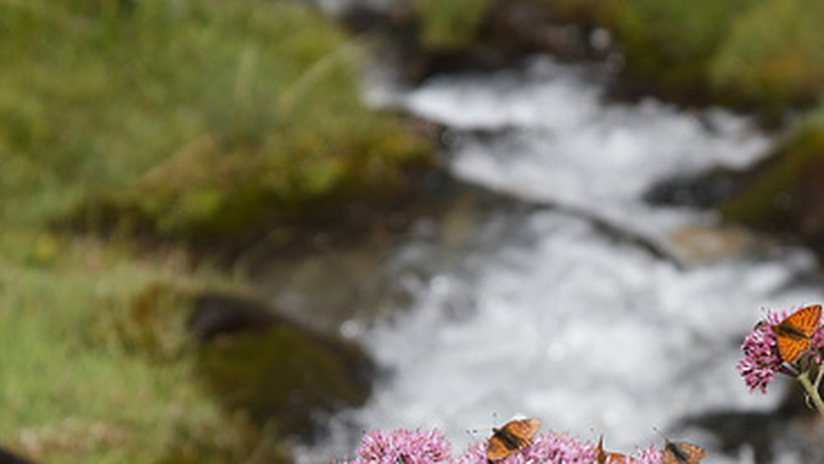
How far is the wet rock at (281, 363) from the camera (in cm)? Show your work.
Edge pixels: (186, 321), (366, 398)
Real size ≈ 21.9 cm
Apparent size = √((366 - 186)² + (398 - 321)²) = 196 px
Focal length ≈ 3110 px
Distance from the camera = focal length · real size / apparent size = 3110 · 21.9 / 196 = 347.5 cm
